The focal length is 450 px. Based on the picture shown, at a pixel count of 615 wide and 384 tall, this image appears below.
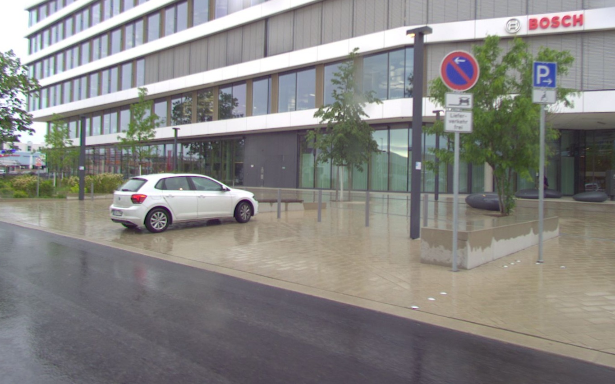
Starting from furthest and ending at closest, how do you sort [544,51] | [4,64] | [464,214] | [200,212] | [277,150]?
[4,64] → [277,150] → [464,214] → [200,212] → [544,51]

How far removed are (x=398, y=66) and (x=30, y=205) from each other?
2308 centimetres

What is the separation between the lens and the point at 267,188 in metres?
36.9

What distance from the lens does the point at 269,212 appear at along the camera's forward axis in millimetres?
16262

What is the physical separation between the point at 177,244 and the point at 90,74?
167 feet

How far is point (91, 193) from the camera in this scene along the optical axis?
78.5 feet

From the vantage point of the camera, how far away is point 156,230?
11182mm

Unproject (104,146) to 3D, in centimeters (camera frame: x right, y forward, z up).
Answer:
(-2444, 5496, 542)

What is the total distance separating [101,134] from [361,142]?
45397 millimetres

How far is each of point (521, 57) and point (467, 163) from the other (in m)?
7.94

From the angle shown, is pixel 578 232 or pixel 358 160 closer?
pixel 578 232

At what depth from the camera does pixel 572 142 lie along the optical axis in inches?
279

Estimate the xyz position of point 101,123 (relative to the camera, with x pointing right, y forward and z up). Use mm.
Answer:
(-25584, 56476, 8283)

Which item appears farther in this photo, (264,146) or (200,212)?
(264,146)

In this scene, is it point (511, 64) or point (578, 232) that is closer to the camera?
point (511, 64)

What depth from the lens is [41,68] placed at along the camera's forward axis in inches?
2610

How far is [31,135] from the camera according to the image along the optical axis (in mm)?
47765

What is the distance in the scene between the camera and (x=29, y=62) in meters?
68.4

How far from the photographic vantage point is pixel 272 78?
114 feet

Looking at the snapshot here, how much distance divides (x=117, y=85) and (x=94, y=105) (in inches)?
199

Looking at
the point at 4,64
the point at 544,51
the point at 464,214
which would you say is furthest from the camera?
the point at 4,64

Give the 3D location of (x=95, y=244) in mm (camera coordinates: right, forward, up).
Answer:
(-4430, 9654, -1071)

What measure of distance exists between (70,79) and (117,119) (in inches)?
439
